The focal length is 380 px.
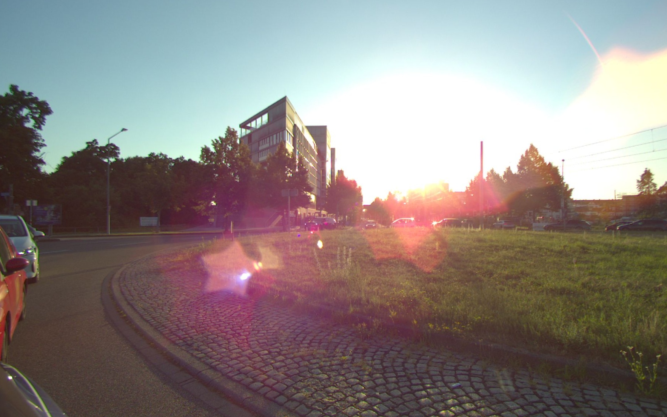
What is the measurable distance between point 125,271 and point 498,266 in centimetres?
933

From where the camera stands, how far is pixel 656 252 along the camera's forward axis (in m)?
10.5

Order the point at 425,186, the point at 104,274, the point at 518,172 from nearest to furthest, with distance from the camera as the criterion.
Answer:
the point at 104,274
the point at 425,186
the point at 518,172

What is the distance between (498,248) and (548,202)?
63.0 m

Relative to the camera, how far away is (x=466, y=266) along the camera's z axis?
28.5 ft

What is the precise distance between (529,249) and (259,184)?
41.7 metres

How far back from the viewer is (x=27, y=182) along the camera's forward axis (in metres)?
39.9

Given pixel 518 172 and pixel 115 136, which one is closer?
pixel 115 136

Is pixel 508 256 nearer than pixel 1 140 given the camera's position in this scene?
Yes

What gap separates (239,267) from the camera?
899 centimetres

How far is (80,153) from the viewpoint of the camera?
68.8 m

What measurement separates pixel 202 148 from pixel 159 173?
26.5 feet

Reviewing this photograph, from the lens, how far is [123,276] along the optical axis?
9.11 m

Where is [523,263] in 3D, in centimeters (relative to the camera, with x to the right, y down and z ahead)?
(451, 127, 891)

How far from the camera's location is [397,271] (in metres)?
8.25

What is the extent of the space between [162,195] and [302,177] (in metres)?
19.8

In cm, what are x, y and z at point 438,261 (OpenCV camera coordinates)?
(268, 131, 955)

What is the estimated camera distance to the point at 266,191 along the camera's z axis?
174 ft

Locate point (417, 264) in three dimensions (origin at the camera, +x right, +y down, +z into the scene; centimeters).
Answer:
(204, 132, 914)

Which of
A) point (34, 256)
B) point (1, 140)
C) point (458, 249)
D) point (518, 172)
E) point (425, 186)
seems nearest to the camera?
point (34, 256)

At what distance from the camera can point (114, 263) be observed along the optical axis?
12.5 metres

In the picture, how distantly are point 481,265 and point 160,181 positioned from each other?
41.4 meters

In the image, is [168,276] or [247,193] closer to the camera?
[168,276]
